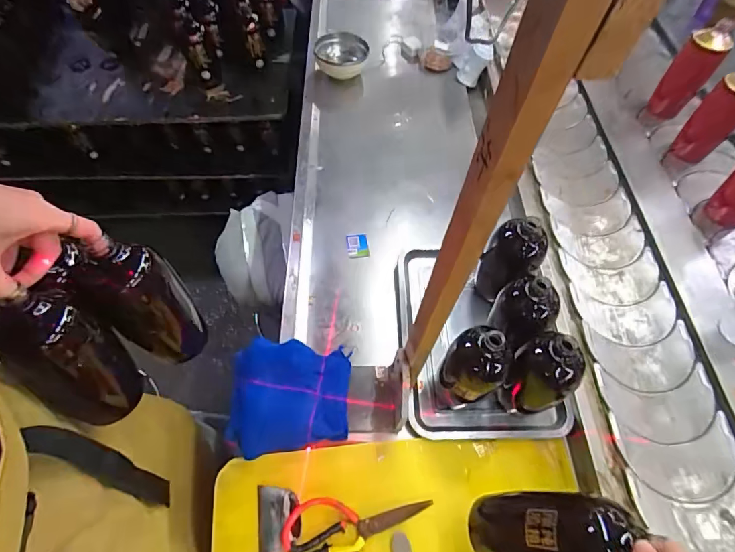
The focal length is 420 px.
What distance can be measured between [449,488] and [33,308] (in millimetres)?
560

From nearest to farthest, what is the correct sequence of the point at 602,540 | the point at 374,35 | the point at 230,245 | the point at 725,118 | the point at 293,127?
the point at 602,540, the point at 725,118, the point at 230,245, the point at 293,127, the point at 374,35

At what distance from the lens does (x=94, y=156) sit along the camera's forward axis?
1.377 meters

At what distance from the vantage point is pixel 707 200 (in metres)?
0.873

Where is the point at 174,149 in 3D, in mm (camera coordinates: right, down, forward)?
(-646, -424, 1403)

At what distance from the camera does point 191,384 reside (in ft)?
4.376

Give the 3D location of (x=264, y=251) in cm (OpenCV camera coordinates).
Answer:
(-28.3, -6.7, 114.9)

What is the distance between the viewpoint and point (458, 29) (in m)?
1.200

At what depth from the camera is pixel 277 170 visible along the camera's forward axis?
1.410 m

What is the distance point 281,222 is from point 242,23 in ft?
1.906

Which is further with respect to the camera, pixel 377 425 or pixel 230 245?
pixel 230 245

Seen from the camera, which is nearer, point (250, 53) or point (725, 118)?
point (725, 118)

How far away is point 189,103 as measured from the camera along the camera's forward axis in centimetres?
130.7

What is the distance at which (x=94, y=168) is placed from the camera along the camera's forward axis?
140.5 cm

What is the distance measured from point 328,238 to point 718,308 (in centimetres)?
70.7

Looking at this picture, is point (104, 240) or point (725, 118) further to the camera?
point (725, 118)

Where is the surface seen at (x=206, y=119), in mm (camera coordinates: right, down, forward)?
(-473, -459, 1231)

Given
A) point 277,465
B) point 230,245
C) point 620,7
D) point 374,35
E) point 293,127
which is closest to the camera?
point 620,7

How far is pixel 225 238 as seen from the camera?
1.143 meters

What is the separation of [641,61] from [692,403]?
1.146 m

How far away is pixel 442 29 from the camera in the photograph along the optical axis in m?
1.223

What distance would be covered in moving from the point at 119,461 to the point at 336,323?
1.234 ft

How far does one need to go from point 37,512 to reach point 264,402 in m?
0.311
